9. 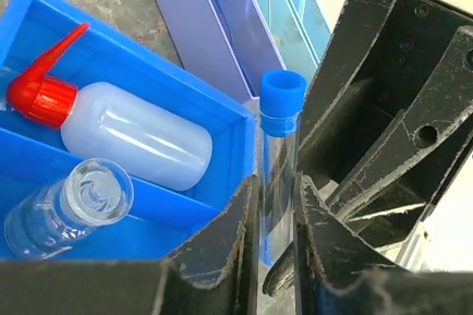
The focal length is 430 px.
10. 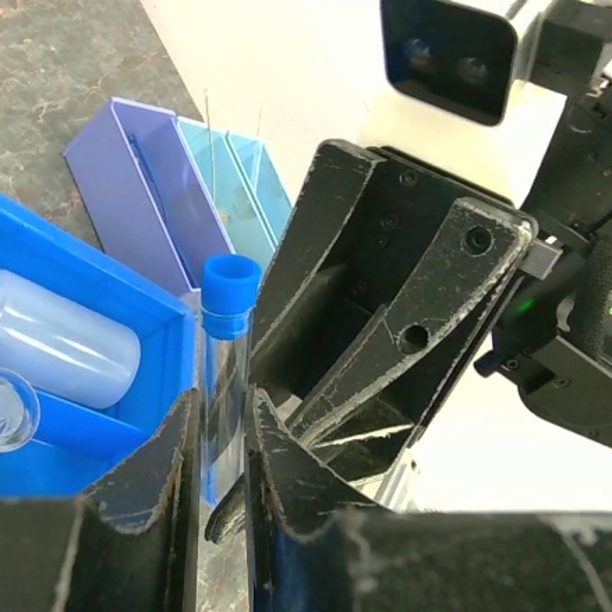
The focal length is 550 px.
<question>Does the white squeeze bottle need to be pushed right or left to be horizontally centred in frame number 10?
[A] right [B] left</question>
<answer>A</answer>
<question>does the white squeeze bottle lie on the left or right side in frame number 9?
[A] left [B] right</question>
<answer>A</answer>
